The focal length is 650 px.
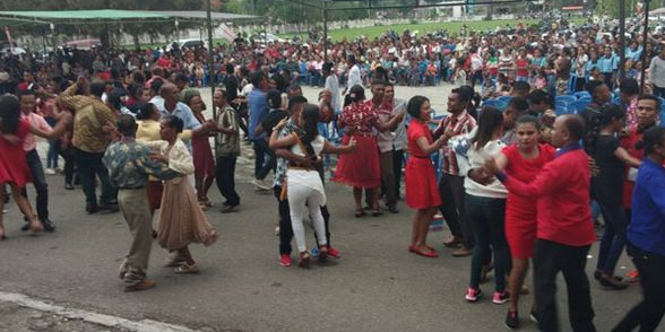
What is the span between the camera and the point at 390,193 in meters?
7.73

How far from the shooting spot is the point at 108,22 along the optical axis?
72.8 ft

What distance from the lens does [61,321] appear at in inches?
200

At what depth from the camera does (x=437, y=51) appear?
25808mm

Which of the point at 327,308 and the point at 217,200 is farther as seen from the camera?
the point at 217,200

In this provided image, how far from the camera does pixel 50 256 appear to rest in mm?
6617

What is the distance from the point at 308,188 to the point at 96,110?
3557 millimetres

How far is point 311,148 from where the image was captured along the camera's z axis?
5744 millimetres

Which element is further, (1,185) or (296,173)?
(1,185)

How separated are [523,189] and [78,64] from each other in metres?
21.9

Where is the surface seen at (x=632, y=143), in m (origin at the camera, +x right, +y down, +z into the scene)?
(2.47, -0.18, 5.35)

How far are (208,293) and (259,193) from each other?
3.43 meters

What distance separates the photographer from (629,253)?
4.04 meters

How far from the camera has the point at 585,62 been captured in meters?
16.0

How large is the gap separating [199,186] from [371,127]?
2.46m

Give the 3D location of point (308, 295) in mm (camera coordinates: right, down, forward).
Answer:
(-199, 1057, 5345)

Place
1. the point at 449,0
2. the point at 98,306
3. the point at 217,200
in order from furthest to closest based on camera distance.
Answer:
the point at 449,0 > the point at 217,200 > the point at 98,306

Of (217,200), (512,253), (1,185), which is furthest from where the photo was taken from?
(217,200)

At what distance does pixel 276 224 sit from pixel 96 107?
2.63 m

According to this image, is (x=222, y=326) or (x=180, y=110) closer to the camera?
(x=222, y=326)

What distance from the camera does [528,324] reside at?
4640mm

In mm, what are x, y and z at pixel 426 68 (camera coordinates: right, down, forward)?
(3396, -3518, 23374)

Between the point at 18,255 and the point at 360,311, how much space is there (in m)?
3.83
